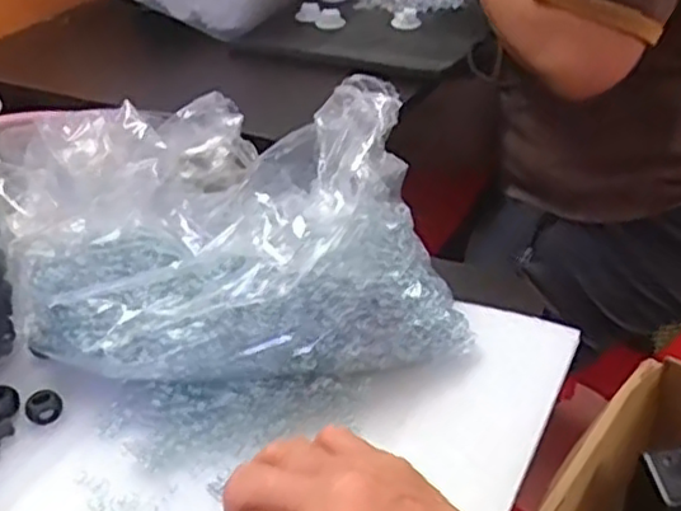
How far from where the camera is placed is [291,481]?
298 millimetres

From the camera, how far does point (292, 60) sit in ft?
2.610

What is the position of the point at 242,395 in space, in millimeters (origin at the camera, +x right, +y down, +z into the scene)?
(-50, 71, 408)

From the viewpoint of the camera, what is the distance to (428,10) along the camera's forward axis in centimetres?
87.6

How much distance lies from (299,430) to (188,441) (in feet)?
0.177

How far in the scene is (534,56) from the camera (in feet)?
2.327

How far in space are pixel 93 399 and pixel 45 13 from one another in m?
0.635

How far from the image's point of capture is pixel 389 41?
84.5cm

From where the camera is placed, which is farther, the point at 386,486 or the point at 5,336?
the point at 5,336

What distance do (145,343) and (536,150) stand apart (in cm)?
47.1

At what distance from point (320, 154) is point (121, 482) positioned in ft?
0.637

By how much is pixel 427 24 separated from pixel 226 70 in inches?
8.63

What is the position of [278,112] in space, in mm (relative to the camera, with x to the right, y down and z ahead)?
(-65, -151, 852)

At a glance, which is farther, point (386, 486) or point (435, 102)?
point (435, 102)

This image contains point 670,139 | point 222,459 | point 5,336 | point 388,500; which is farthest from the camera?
point 670,139

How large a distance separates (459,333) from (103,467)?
0.624ft

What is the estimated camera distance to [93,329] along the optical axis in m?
0.416

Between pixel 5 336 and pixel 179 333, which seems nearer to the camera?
pixel 179 333

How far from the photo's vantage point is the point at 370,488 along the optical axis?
10.99 inches

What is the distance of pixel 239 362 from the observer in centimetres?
40.3

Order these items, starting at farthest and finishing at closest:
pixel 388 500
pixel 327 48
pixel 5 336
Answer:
pixel 327 48 > pixel 5 336 > pixel 388 500

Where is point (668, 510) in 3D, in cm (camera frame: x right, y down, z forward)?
(23.8, 18.5, 57.1)

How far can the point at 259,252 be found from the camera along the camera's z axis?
386 millimetres
